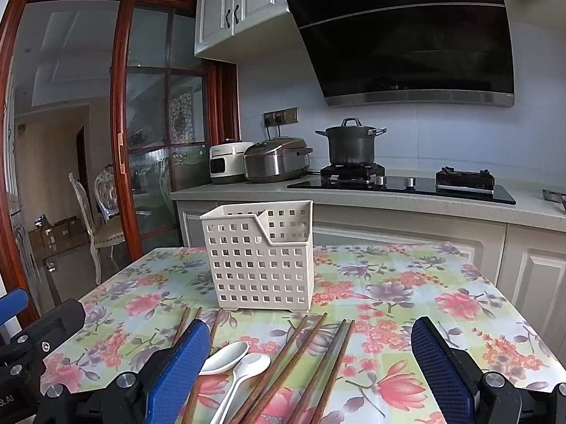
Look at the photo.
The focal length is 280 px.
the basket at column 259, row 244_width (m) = 0.147
